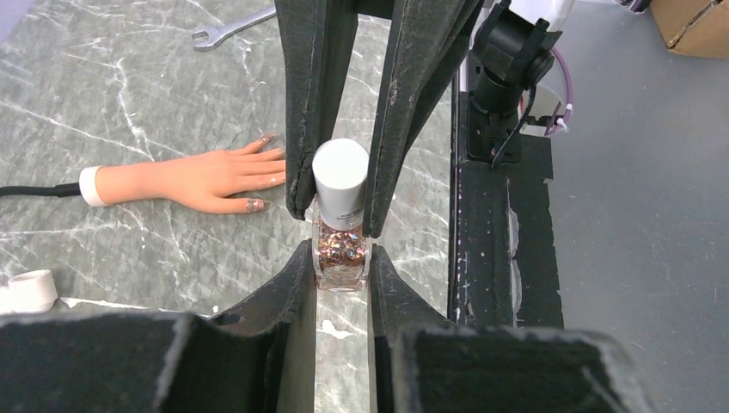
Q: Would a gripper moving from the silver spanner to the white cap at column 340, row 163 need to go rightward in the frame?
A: yes
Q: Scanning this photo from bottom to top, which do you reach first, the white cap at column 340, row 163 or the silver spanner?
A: the white cap
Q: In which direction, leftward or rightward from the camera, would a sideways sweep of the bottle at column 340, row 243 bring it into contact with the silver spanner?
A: leftward
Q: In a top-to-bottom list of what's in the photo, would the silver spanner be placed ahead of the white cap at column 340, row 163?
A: yes
